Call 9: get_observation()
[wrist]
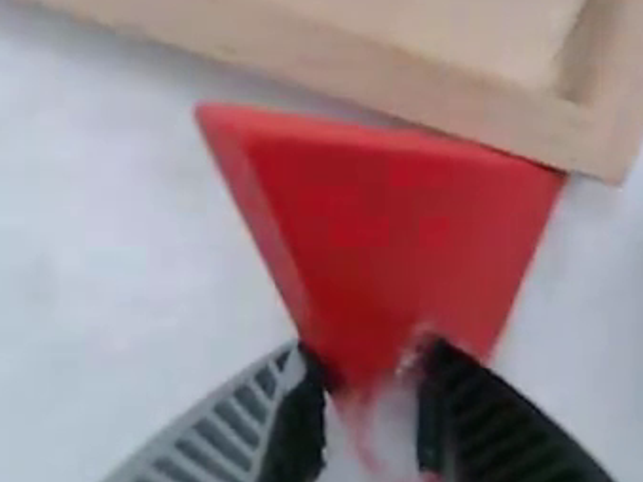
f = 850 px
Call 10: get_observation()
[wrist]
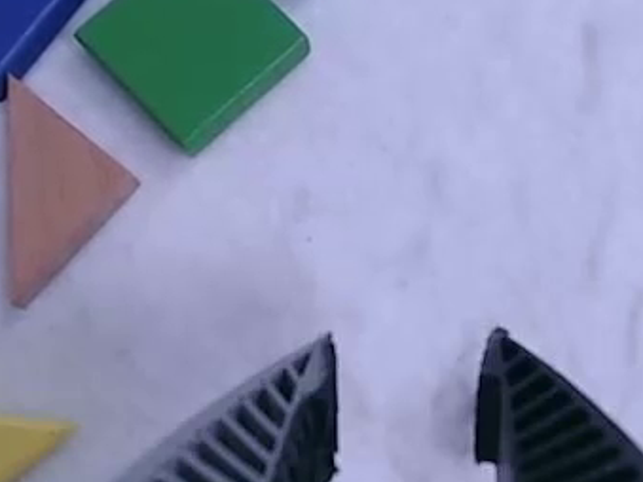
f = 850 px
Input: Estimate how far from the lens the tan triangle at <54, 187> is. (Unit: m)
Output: About 0.184 metres.
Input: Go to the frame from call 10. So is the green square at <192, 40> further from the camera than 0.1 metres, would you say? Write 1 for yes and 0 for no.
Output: 1
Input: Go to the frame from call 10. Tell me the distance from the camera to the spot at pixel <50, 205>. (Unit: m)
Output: About 0.183 metres.
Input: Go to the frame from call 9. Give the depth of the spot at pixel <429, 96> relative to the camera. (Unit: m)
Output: About 0.124 metres.
